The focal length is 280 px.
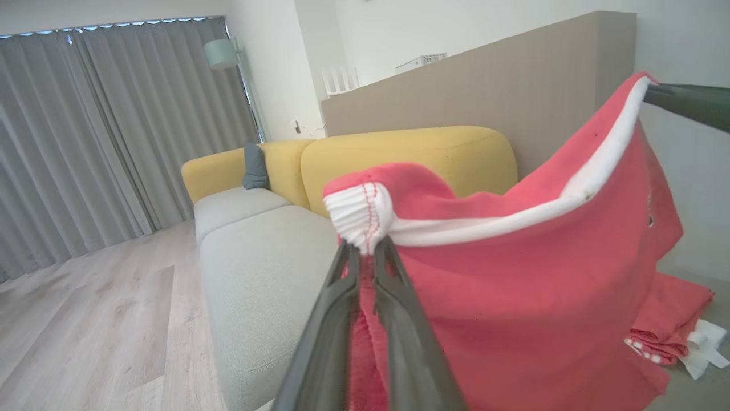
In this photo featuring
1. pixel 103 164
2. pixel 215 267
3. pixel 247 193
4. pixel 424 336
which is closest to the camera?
pixel 424 336

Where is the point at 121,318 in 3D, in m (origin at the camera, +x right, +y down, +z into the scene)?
(-1.325, 0.549, 1.463)

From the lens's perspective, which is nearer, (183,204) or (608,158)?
(608,158)

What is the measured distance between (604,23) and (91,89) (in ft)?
12.74

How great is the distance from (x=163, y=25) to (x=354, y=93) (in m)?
2.83

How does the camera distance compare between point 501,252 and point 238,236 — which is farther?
point 238,236

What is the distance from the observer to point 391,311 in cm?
7.4

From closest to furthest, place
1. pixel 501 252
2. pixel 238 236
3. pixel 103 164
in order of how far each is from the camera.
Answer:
pixel 501 252
pixel 238 236
pixel 103 164

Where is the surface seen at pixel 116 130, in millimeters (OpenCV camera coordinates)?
(-2552, -901, 2766)

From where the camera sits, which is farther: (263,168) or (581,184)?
(263,168)

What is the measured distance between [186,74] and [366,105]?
2.74 metres

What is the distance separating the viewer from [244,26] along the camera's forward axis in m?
2.58

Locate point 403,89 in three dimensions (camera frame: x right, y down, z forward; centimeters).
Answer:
(15.8, -52.5, 113.7)

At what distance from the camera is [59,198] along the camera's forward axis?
2615 millimetres

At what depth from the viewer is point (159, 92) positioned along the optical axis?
2.90 meters

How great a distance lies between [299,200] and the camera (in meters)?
1.77

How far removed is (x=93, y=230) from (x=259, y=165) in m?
2.14

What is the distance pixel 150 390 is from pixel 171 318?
1.565 feet

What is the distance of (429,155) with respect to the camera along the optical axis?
73.2 centimetres

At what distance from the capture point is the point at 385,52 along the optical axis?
5.049 feet

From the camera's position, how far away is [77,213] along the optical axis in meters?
2.70

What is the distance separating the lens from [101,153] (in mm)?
2712

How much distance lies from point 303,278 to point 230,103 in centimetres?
326.7
